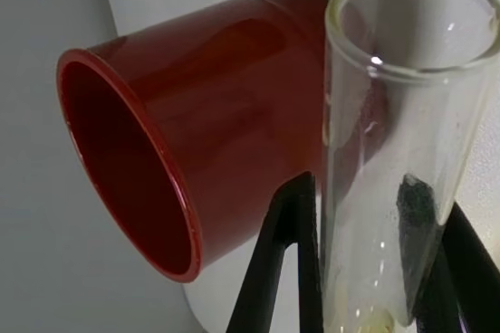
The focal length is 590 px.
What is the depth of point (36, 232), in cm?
40.1
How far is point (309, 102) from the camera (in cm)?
18.9
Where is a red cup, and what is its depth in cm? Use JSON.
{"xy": [192, 97], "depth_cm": 16.7}
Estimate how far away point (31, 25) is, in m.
0.34
